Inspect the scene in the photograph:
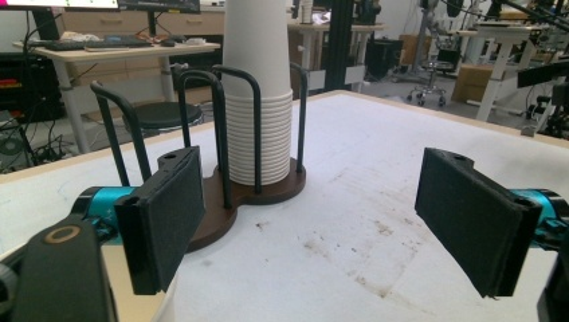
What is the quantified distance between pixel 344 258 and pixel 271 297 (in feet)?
0.229

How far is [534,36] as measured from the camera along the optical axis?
4.375 feet

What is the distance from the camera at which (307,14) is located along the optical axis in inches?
87.54

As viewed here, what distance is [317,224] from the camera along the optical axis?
277mm

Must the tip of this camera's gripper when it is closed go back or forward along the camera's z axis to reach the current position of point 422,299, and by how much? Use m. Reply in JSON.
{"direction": "forward", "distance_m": 0.092}

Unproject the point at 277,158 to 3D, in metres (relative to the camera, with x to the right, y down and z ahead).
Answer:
(-0.008, -0.002, 0.311)

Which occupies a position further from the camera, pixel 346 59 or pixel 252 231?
pixel 346 59

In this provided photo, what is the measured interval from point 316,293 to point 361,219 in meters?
0.101

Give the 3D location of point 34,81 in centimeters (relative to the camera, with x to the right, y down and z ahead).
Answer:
(-177.7, -56.6, 204.9)

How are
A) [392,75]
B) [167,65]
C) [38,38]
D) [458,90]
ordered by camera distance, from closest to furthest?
[38,38] → [167,65] → [458,90] → [392,75]

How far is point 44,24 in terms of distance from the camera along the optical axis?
4.445 feet

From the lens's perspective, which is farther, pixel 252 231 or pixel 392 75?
pixel 392 75

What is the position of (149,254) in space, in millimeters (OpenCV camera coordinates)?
(-31, 21, 66)

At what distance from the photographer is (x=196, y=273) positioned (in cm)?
22.0

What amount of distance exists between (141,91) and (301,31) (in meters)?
1.247

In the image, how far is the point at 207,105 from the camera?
2784 mm

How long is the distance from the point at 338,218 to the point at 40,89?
2.635m

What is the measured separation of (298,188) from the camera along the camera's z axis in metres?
0.319

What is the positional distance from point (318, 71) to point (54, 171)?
7.318 feet

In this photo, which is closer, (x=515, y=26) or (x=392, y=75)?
(x=515, y=26)

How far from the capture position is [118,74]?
1953 mm

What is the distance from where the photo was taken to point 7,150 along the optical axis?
1.260m

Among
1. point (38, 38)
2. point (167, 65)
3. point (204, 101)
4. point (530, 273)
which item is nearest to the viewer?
point (530, 273)

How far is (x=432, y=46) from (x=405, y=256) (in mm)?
5048

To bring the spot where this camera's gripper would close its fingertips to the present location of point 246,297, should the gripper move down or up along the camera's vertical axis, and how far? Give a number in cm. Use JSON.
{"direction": "down", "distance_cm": 8.8}

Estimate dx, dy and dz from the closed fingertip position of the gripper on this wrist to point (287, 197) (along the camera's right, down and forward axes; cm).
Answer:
(-0.6, 3.2, 19.8)

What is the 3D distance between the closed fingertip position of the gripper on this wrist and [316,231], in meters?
0.165
